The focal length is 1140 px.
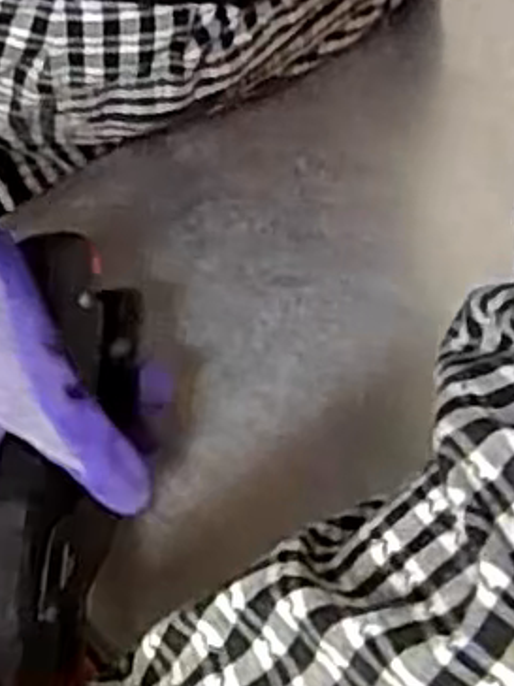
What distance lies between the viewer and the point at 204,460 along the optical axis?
54.8cm

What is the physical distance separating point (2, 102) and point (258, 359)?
179 millimetres

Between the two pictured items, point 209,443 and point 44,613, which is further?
point 209,443

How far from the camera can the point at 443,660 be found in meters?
0.197

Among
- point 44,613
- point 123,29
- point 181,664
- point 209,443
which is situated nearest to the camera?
point 181,664

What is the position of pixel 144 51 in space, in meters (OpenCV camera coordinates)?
(-0.042, -0.110, 0.434)

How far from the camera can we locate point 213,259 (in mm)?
578

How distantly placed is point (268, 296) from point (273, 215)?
1.71 inches

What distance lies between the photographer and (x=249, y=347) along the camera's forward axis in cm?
56.6

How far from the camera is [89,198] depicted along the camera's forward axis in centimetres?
58.2

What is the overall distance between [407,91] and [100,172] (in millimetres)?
197

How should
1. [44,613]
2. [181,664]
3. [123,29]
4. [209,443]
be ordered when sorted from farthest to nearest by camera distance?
[209,443] > [123,29] > [44,613] > [181,664]

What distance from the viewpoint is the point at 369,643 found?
0.682ft

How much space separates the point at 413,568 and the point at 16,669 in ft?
0.638

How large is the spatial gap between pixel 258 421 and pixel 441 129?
0.690 feet

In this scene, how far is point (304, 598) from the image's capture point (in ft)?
0.733

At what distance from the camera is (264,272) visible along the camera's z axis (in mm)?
574

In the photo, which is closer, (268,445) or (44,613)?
(44,613)

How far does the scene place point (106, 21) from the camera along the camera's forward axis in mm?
425

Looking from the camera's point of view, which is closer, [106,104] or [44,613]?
[44,613]

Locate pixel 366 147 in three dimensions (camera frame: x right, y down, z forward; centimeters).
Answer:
(6.5, -11.6, 67.4)

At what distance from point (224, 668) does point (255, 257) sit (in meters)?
0.359

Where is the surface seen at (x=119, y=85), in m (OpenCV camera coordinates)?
(-0.053, -0.100, 0.449)
